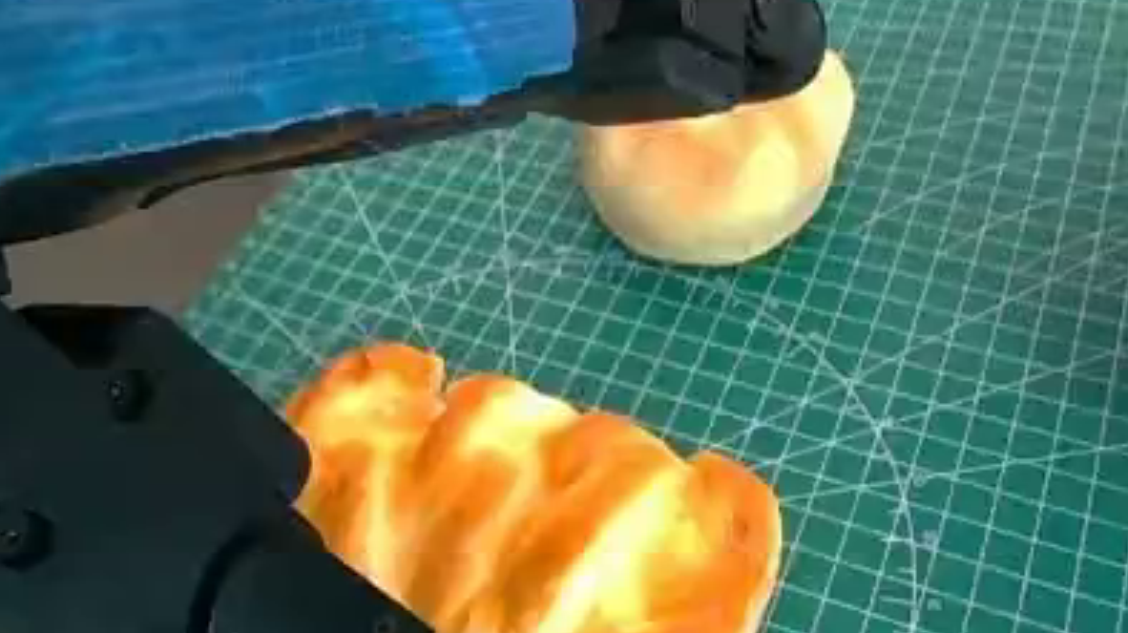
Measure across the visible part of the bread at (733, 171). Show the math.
True span ≈ 6.8 cm
Edges: (600, 213), (843, 137)
Span in pixels = √((843 − 600)² + (213 − 137)²) = 255 px
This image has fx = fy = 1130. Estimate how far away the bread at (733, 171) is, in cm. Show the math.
Depth = focal length × true span / span in pixels = 1130 × 6.8 / 255 = 30.1 cm
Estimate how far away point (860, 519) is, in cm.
25.6
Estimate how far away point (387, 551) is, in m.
0.22
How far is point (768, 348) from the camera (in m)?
0.29
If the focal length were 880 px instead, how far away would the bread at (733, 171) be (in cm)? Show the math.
Depth = focal length × true span / span in pixels = 880 × 6.8 / 255 = 23.5 cm
